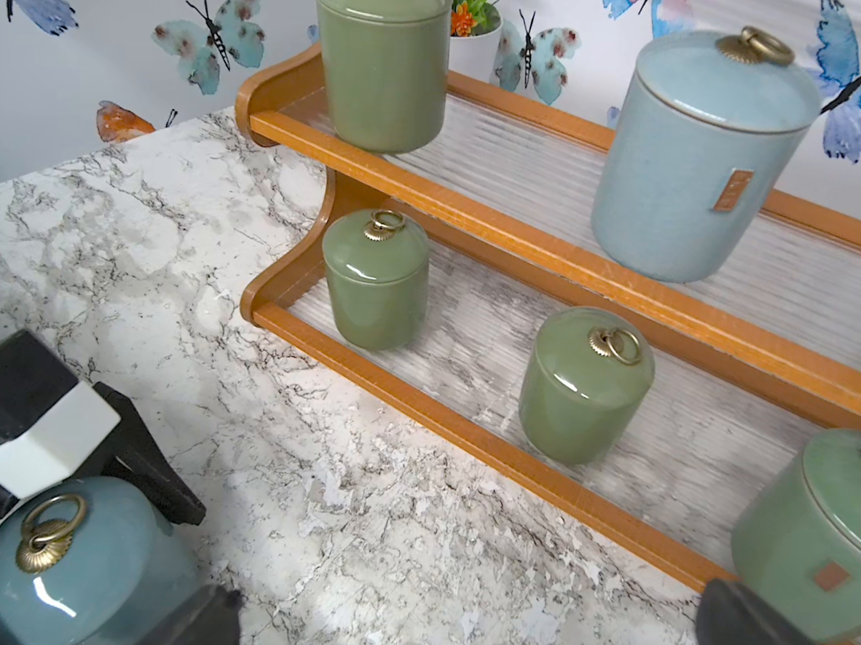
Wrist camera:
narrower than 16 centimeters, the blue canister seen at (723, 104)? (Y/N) Y
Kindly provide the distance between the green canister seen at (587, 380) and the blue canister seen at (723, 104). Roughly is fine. Somewhere around 14 centimeters.
